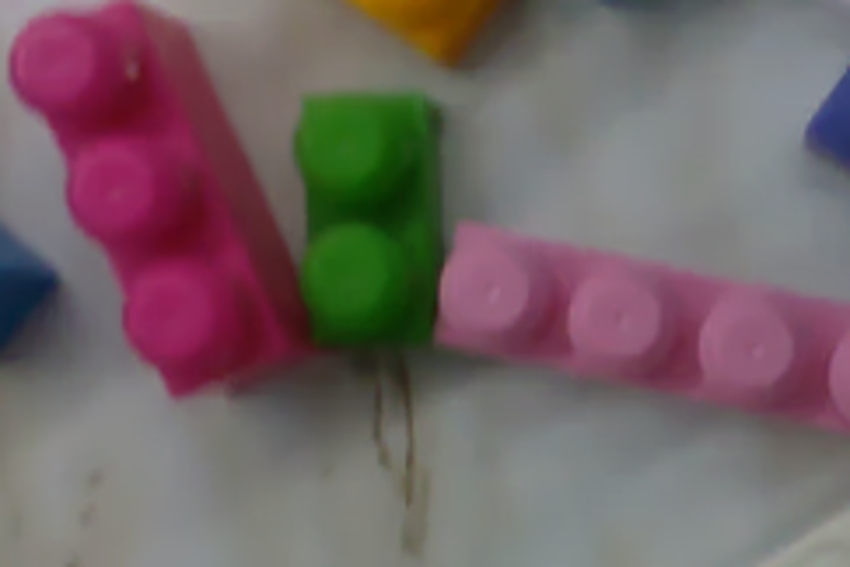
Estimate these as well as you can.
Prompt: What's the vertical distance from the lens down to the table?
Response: The camera is at 40.6 centimetres.

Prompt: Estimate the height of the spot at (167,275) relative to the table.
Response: Its height is 5.5 centimetres.

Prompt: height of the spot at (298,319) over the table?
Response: Its height is 2.3 centimetres.

